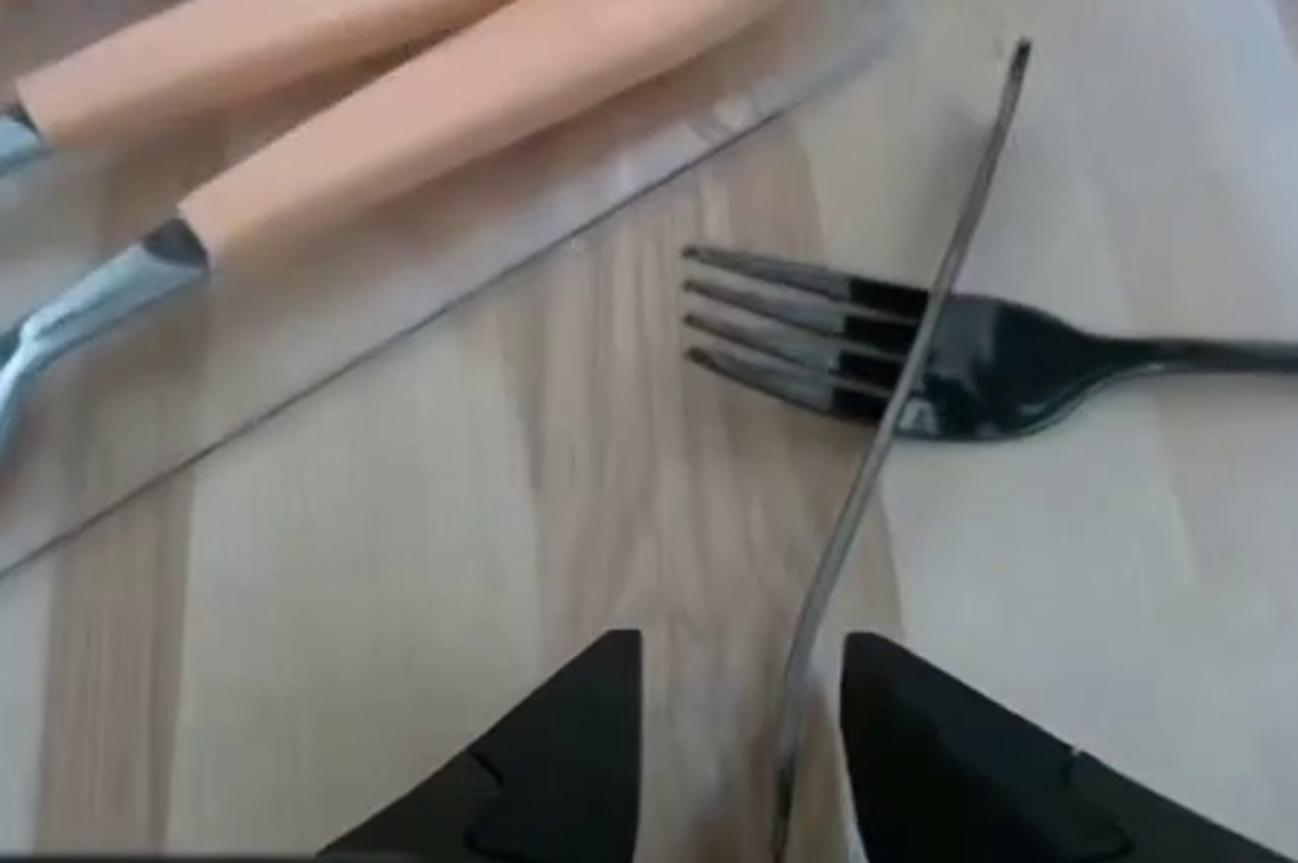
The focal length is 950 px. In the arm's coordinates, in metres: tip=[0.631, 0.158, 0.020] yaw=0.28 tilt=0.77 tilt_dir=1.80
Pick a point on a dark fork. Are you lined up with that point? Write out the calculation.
Dark fork: pixel (1013, 365)
Where the gripper would land, going straight down: (734, 688)
Offset right in the image ≈ 0.040 m
Offset up in the image ≈ 0.045 m
Image right, in the arm's axes = (cos(yaw), sin(yaw)) = (cos(0.28), sin(0.28)) = (0.961, 0.276)
Image up, in the arm's axes = (-sin(yaw), cos(yaw)) = (-0.276, 0.961)
Move = offset right × image right + offset up × image up = 0.040 × (0.961, 0.276) + 0.045 × (-0.276, 0.961) = (0.026, 0.054) m
Goal = tip + move = (0.631, 0.158) + (0.026, 0.054) = (0.657, 0.212) m
Distance to move = √(0.026² + 0.054²) = 0.060 m
Lined up (within 0.02 m)? 0.060 ≥ 0.02, so no
